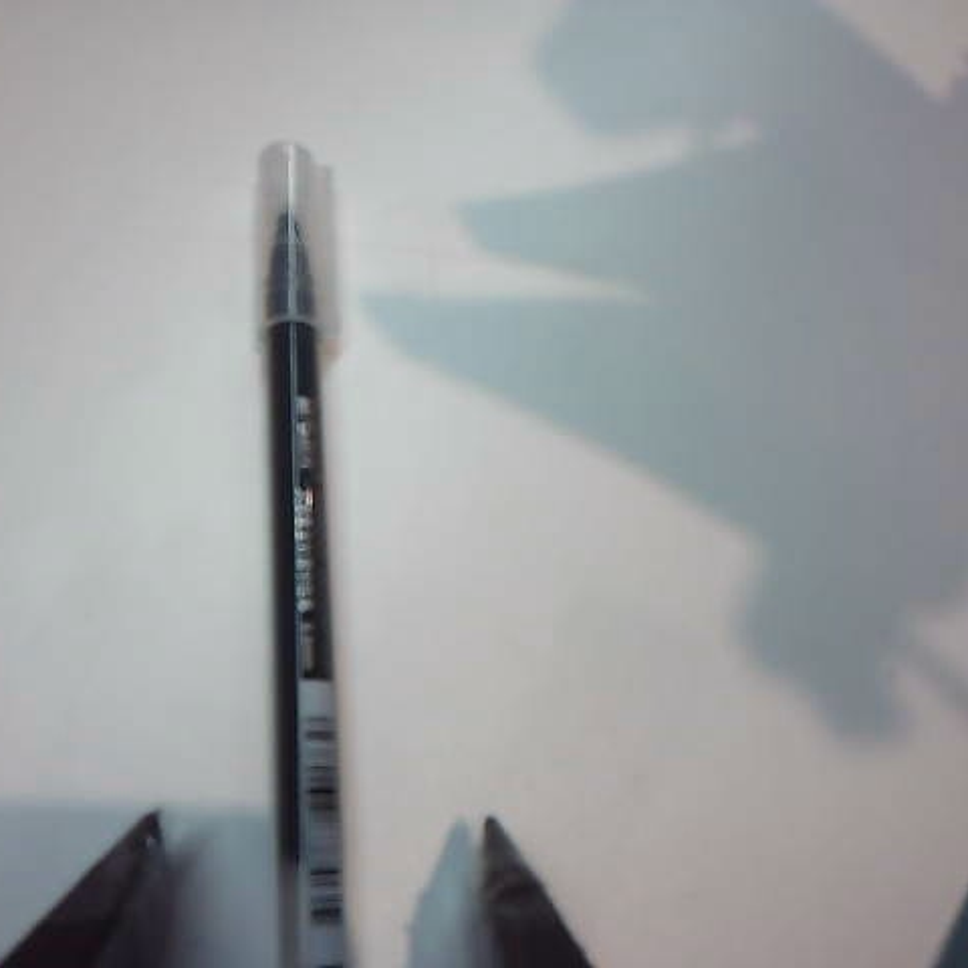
Work out how far the gripper fingertips are from the pen seen at column 313, row 922. (Unit: centimeters) Tell me briefly.
About 1.3 cm.
